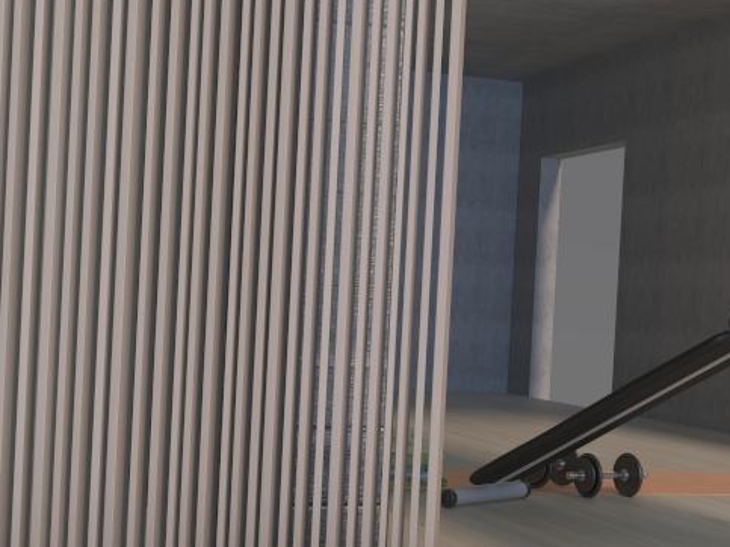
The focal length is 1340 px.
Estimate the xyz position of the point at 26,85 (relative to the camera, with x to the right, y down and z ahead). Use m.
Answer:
(-0.53, -0.30, 2.12)

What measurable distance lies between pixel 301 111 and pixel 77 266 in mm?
448

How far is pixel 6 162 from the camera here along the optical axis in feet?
6.93

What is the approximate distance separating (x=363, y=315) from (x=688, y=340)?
730 centimetres

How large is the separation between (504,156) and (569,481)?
6.78 m

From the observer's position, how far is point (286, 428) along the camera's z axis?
7.28 ft

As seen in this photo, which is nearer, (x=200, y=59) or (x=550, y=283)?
(x=200, y=59)

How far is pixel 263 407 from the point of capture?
7.39ft

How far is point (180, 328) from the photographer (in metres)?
2.16

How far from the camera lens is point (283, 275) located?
87.9 inches

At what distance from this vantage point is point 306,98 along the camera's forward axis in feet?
7.33

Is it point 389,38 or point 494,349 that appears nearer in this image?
point 389,38

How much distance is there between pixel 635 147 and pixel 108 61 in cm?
828

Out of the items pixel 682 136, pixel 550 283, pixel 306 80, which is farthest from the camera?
pixel 550 283

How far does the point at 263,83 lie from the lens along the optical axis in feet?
7.36

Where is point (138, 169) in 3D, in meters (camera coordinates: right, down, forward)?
(-0.37, -0.17, 2.18)

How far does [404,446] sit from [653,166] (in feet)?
25.7

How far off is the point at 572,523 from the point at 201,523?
259 cm

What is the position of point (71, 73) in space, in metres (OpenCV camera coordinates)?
(-0.47, -0.32, 2.15)

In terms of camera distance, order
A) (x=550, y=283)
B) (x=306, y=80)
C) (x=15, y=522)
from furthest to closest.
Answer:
1. (x=550, y=283)
2. (x=306, y=80)
3. (x=15, y=522)

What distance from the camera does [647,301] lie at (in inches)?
384

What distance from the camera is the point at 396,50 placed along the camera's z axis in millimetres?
2312

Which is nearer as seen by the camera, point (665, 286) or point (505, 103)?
point (665, 286)
